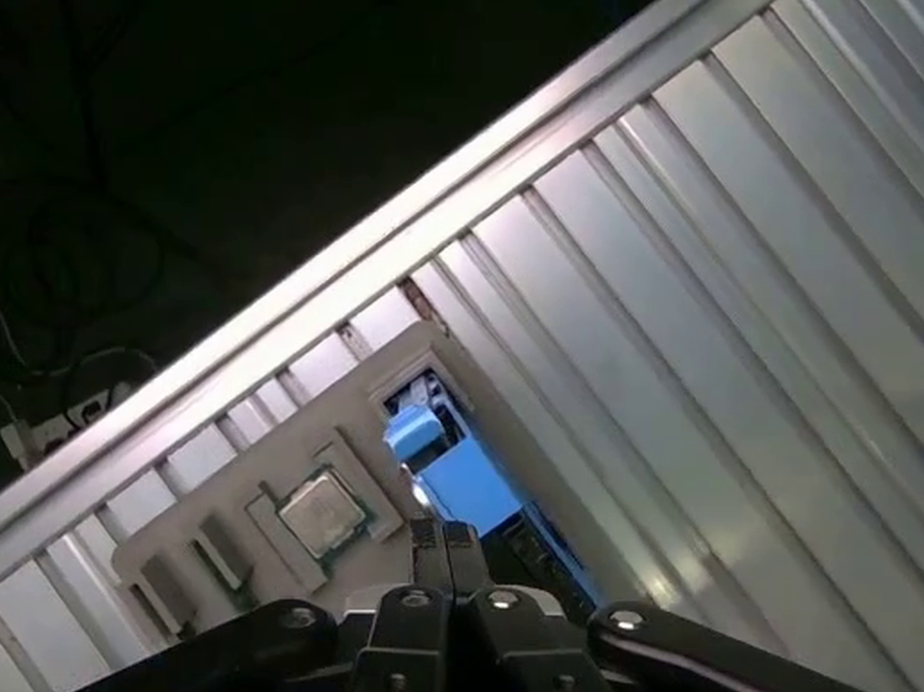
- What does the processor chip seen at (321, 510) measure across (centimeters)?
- 3.4 cm
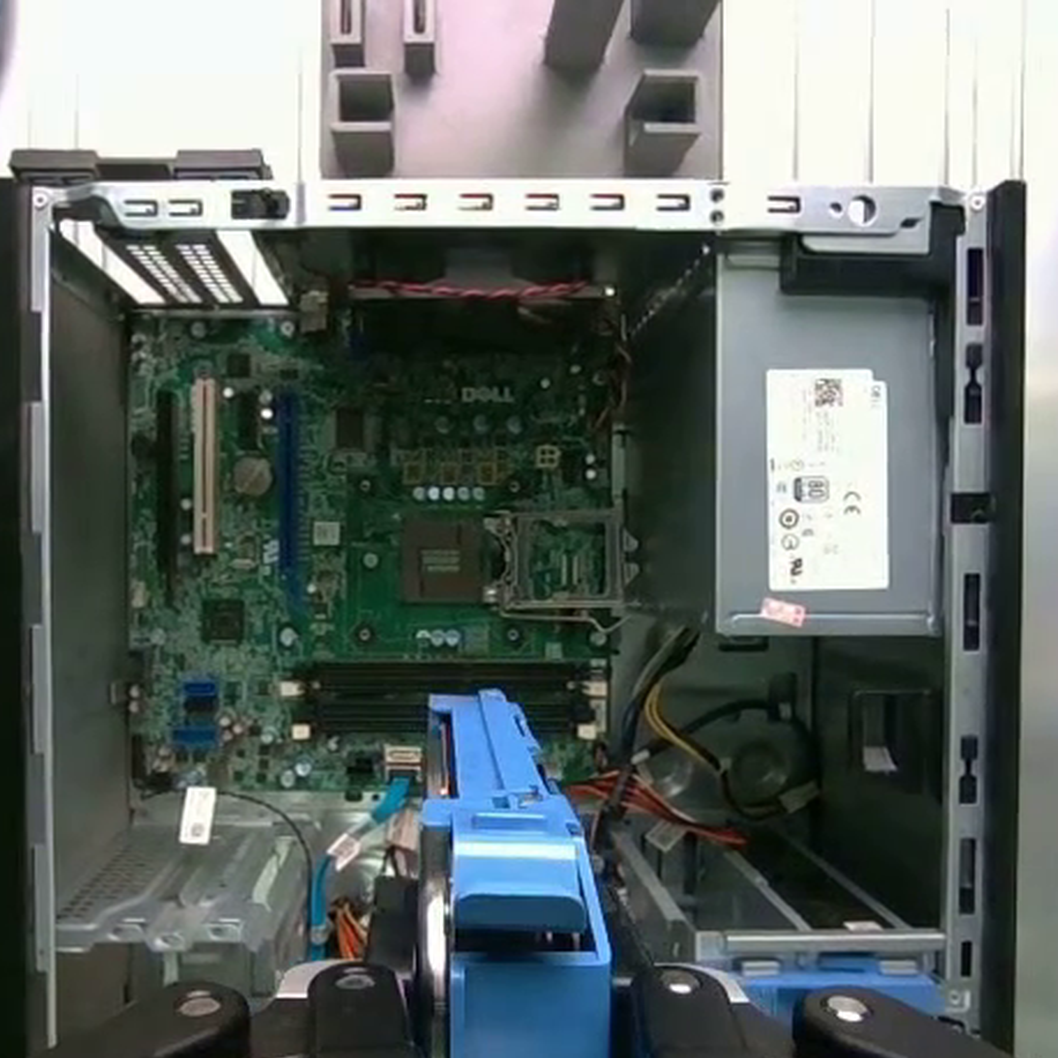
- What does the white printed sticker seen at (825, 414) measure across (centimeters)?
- 4.2 cm
